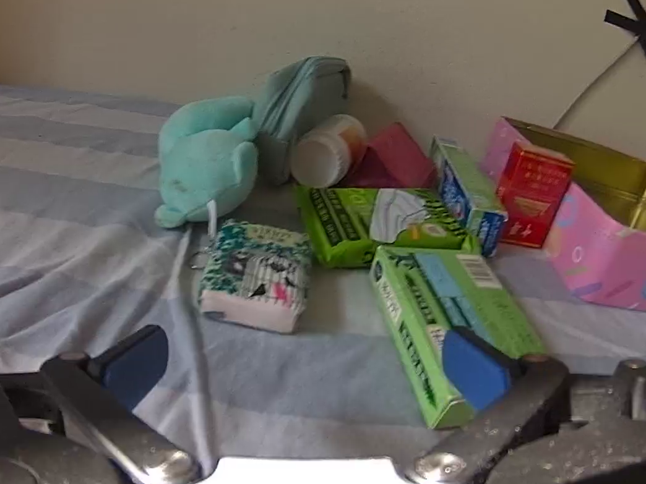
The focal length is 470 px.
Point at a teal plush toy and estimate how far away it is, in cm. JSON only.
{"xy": [207, 150], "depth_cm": 29.0}
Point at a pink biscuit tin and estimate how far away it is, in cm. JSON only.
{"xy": [630, 240], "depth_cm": 27.6}
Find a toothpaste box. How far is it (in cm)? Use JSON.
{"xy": [430, 293], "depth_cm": 25.4}
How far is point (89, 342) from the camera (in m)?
0.215
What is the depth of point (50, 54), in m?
0.487
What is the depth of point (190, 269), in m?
0.280
